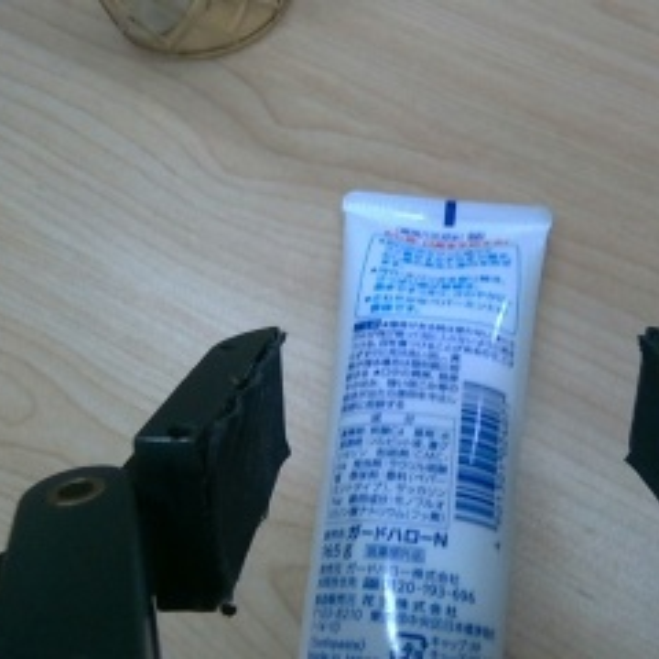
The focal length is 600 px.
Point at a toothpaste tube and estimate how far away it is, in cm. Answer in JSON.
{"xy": [432, 440], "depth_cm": 12.7}
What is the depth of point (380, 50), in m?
0.216
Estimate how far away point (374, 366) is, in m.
0.139
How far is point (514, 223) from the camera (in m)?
0.178
